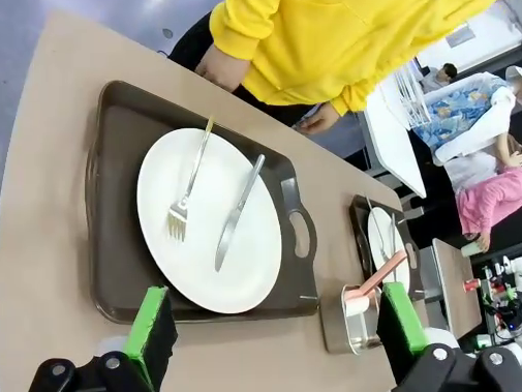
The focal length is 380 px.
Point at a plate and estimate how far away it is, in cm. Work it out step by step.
Pixel: (232, 291)
Edges: (169, 132), (248, 309)
Apparent span = sqrt((248 - 169)^2 + (309 - 132)^2) = 194 px
Real span ≈ 25.2 cm
Depth = focal length * real span / apparent span = 380 * 25.2 / 194 = 49.4 cm
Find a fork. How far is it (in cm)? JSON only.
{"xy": [176, 218], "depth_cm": 44.9}
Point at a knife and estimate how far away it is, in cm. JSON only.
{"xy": [228, 229], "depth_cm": 51.2}
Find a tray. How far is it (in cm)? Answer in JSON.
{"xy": [134, 117], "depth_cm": 46.0}
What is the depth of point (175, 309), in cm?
41.0
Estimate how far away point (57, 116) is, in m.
0.374
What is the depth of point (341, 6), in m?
0.598
